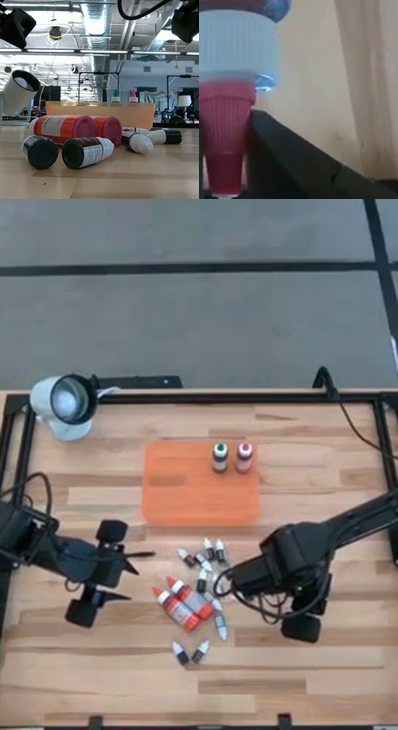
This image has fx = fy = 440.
Question: Is point (327, 105) more distant from the camera than 10cm?
Answer: Yes

Question: Distance from point (237, 48) to point (347, 38), in centimetres? Roughly is fine. Digits only.
Answer: 14

Question: Looking at this photo, would you say point (237, 48) is nearer to the camera than point (288, 102)?
Answer: Yes

